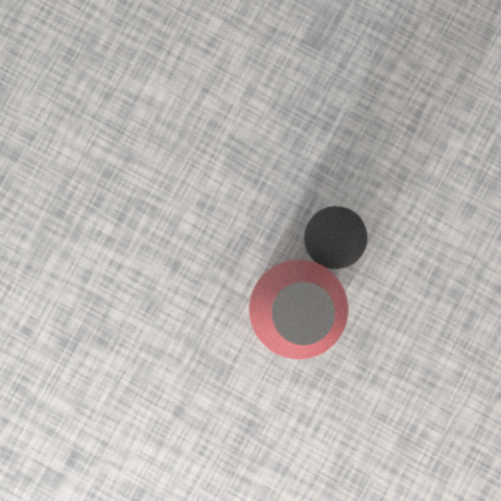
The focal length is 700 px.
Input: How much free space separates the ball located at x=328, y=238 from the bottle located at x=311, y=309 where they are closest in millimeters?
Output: 5
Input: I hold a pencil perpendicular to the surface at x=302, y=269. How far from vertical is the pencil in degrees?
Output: 66
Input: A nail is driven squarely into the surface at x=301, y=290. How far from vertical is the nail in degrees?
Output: 0
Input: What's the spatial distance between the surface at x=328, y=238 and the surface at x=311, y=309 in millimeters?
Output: 128
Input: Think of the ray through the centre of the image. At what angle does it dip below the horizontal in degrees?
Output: 87
